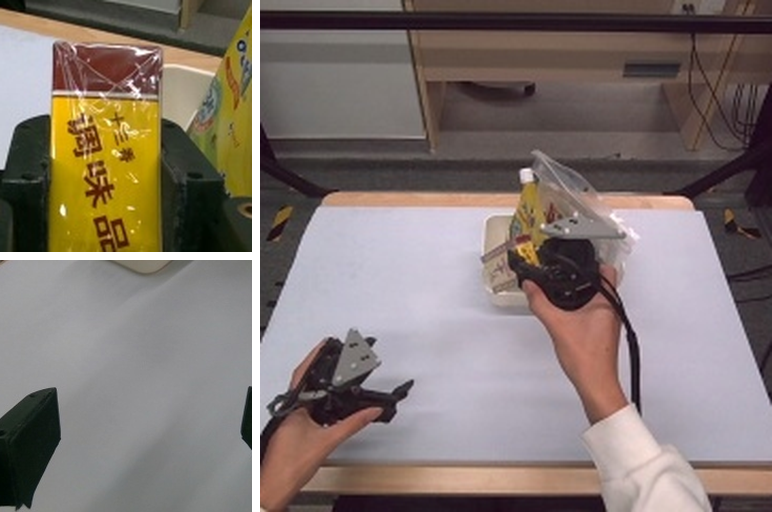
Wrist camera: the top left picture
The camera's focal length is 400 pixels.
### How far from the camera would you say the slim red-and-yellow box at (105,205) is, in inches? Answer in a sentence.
The distance between the lens and the slim red-and-yellow box at (105,205) is 3.5 inches.

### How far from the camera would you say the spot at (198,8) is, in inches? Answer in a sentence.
The distance between the lens and the spot at (198,8) is 65.3 inches.

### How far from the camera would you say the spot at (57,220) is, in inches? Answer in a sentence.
The distance between the lens and the spot at (57,220) is 3.4 inches.

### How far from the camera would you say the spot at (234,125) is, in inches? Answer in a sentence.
The distance between the lens and the spot at (234,125) is 8.9 inches.

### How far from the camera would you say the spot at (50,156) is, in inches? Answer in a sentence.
The distance between the lens and the spot at (50,156) is 3.4 inches.

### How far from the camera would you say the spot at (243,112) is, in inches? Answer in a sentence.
The distance between the lens and the spot at (243,112) is 8.3 inches.

